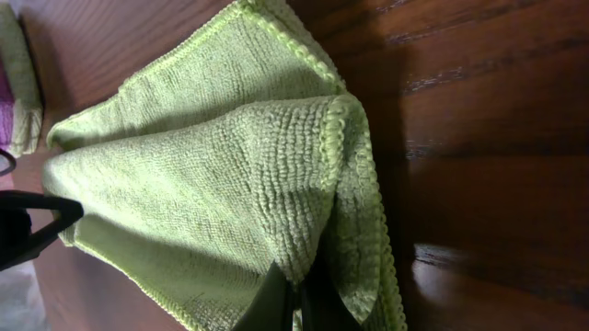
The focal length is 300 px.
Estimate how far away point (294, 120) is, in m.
0.074
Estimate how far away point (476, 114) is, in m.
0.060
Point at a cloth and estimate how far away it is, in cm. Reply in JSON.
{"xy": [28, 110], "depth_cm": 33.1}
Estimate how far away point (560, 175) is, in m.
0.054
